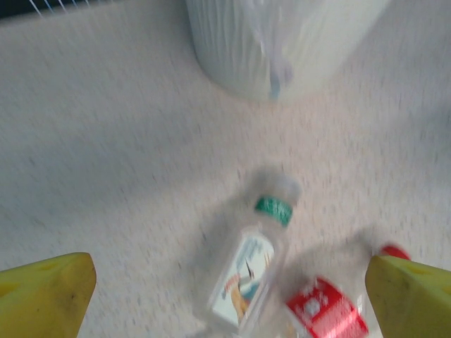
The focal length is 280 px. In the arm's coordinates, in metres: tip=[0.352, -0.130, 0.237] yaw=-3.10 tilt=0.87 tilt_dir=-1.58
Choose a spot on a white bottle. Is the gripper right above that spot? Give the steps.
White bottle: pixel (230, 302)
Going straight down, the gripper lands at: (220, 278)
Gap right in the image ≈ 0.009 m
Gap up in the image ≈ -0.019 m
Image right, in the arm's axes = (cos(yaw), sin(yaw)) = (cos(-3.10), sin(-3.10)) = (-0.999, -0.042)
Image up, in the arm's axes = (-sin(yaw), cos(yaw)) = (0.042, -0.999)
Move = gap right × image right + gap up × image up = 0.009 × (-0.999, -0.042) + (-0.019) × (0.042, -0.999) = (-0.010, 0.019) m
New position = tip + move = (0.352, -0.130) + (-0.010, 0.019) = (0.342, -0.111) m
Distance to move = √((-0.010)² + 0.019²) = 0.021 m
Lined up (within 0.02 m)? 0.021 ≥ 0.02, so no
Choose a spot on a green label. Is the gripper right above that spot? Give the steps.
Green label: pixel (273, 207)
Going straight down, the gripper lands at: (220, 278)
Gap right in the image ≈ 0.053 m
Gap up in the image ≈ 0.067 m
Image right, in the arm's axes = (cos(yaw), sin(yaw)) = (cos(-3.10), sin(-3.10)) = (-0.999, -0.042)
Image up, in the arm's axes = (-sin(yaw), cos(yaw)) = (0.042, -0.999)
Move = gap right × image right + gap up × image up = 0.053 × (-0.999, -0.042) + 0.067 × (0.042, -0.999) = (-0.050, -0.069) m
New position = tip + move = (0.352, -0.130) + (-0.050, -0.069) = (0.302, -0.199) m
Distance to move = √((-0.050)² + (-0.069)²) = 0.085 m
Lined up (within 0.02 m)? 0.085 ≥ 0.02, so no
